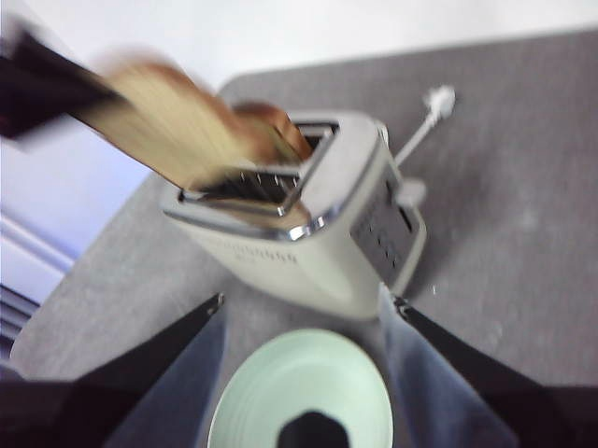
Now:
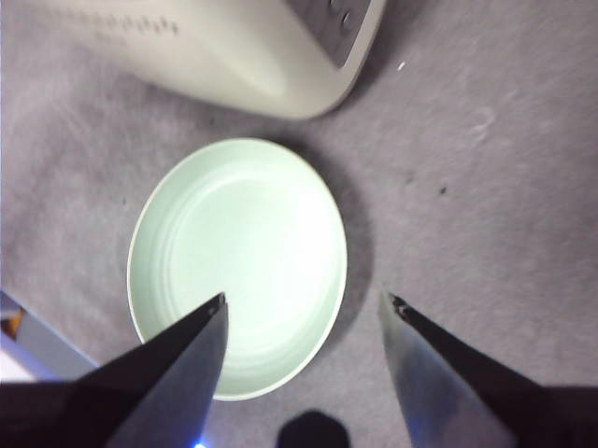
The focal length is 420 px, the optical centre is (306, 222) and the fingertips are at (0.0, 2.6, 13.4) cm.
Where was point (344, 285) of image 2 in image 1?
out of view
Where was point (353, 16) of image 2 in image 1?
[400, 258]
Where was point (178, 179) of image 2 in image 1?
[259, 359]
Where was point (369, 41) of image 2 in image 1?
[411, 272]
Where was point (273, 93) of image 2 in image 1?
[344, 301]
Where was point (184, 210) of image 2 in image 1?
[261, 385]
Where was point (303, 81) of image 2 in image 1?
[365, 295]
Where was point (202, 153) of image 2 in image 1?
[281, 339]
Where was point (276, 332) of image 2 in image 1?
out of view
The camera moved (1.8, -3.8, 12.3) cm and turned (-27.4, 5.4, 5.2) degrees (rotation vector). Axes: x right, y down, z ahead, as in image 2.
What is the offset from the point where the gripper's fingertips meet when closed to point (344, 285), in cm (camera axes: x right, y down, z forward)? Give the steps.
Match in image 1: out of view, so can't triangulate
Depth by eye ≈ 28.0 cm
Right of the camera = (x - centre x) · depth / focal length = (344 - 306) · 28.0 / 420 = 2.5 cm
Down from the camera = (y - centre y) · depth / focal length = (285 - 222) · 28.0 / 420 = 4.2 cm
From the fingertips = (right, down, depth) - fingertips = (2.5, 4.2, 28.0) - (0.0, 2.6, 13.4) = (2.5, 1.6, 14.6) cm
Is that point where the fingertips would close? no
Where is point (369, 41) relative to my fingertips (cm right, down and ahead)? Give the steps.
Match in image 1: (411, 272)
Lens distortion: small, but the point shifts too little to triangulate reliably
Depth by eye ≈ 30.5 cm
Right of the camera = (x - centre x) · depth / focal length = (369 - 306) · 30.5 / 420 = 4.6 cm
Down from the camera = (y - centre y) · depth / focal length = (41 - 222) · 30.5 / 420 = -13.1 cm
From the fingertips = (right, down, depth) - fingertips = (4.6, -13.1, 30.5) - (0.0, 2.6, 13.4) = (4.6, -15.7, 17.1) cm
Is that point where the fingertips would close? no
